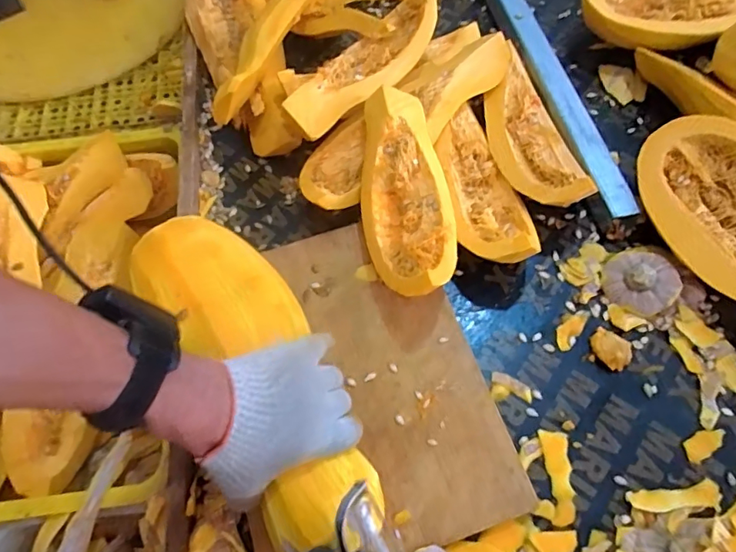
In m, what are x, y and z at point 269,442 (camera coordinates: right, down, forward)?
(-0.074, 0.126, 0.387)

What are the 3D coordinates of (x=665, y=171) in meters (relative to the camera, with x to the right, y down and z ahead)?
(0.374, -0.131, 0.642)

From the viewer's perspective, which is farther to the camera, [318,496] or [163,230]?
[163,230]

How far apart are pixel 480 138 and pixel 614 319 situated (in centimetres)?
29.2

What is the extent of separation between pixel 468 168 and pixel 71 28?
0.717 metres

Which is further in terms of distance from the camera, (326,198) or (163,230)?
(326,198)

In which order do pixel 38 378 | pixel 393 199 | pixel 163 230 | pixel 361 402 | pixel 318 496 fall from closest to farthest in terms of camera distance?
pixel 38 378 → pixel 318 496 → pixel 163 230 → pixel 361 402 → pixel 393 199

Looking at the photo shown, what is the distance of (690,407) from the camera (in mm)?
560

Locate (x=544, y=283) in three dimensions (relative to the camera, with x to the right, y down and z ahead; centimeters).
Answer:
(22.0, 0.9, 63.5)

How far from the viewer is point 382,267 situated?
582mm

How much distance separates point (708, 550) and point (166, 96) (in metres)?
0.902

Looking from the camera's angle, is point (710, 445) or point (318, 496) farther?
point (710, 445)

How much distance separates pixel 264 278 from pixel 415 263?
16.3 centimetres

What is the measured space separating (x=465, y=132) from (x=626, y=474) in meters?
0.458

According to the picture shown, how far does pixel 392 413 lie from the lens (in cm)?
54.6

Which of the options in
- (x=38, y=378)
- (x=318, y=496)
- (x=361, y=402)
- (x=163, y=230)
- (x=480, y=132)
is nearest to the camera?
(x=38, y=378)

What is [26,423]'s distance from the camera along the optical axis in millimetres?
616

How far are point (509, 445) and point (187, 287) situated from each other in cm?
35.9

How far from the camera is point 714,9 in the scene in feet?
2.641

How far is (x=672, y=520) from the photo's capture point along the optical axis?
1.662ft

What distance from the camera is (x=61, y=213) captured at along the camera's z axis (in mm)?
734

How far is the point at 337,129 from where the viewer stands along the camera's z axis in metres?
0.724

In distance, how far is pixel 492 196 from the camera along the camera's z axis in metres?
0.652
